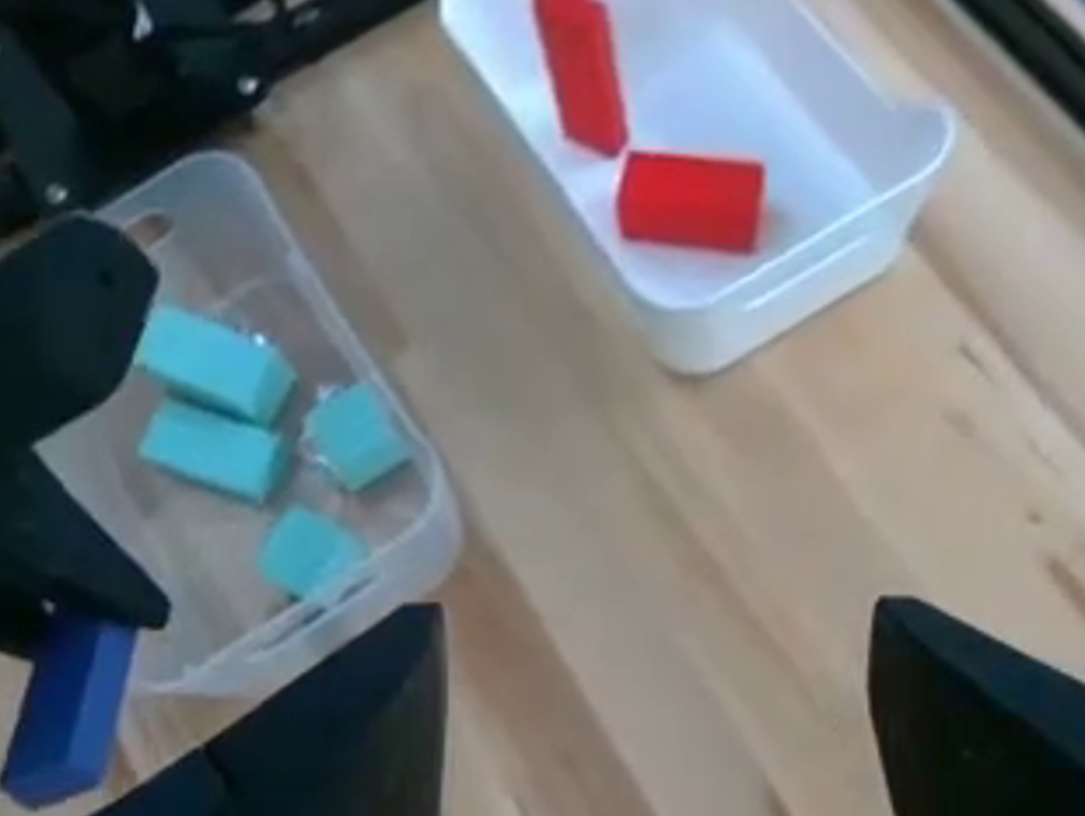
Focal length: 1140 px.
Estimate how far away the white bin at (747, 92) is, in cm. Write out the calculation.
Physical span ~ 13.5 cm
Edges: (564, 192), (819, 26)
Span in pixels = sqrt((819 - 564)**2 + (192 - 26)**2) = 304 px
Distance = focal length * physical span / span in pixels = 1140 * 13.5 / 304 = 50.6 cm
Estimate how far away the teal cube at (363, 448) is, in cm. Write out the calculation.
Physical span ~ 4.1 cm
Edges: (328, 396), (383, 478)
Span in pixels = sqrt((383 - 328)**2 + (478 - 396)**2) = 99 px
Distance = focal length * physical span / span in pixels = 1140 * 4.1 / 99 = 47.2 cm
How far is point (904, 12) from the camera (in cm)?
54.7
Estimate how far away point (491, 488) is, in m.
0.487
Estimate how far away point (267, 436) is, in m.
0.489
